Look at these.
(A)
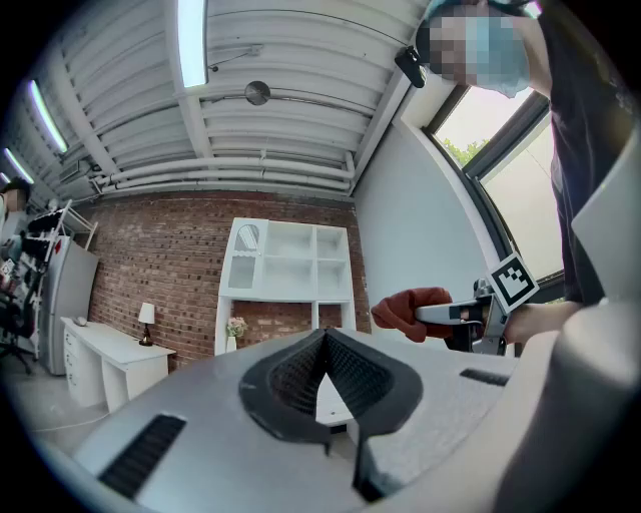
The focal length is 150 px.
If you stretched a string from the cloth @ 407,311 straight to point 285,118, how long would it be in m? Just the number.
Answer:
1.951
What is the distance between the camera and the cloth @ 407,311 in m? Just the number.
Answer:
0.223
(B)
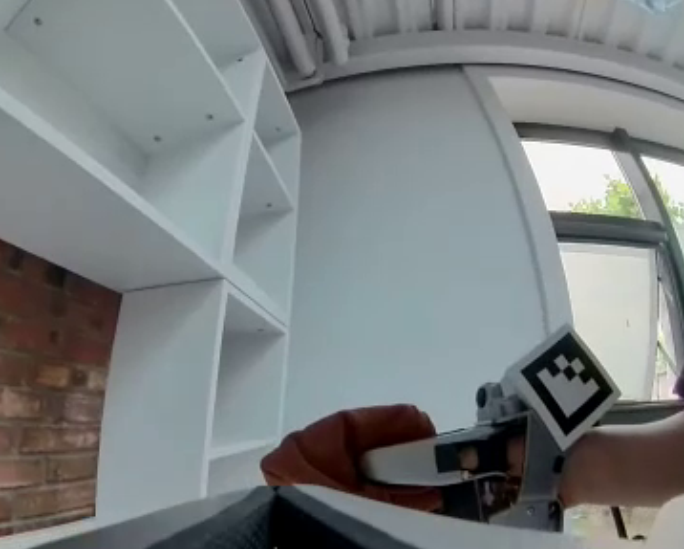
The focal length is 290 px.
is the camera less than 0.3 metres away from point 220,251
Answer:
no
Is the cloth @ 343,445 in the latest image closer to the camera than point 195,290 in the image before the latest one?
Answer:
yes
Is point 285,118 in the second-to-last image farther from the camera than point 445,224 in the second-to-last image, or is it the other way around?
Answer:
point 285,118 in the second-to-last image
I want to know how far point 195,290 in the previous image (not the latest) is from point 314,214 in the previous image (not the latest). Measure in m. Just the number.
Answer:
1.515
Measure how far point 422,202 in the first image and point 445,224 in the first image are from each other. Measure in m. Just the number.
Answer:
0.263
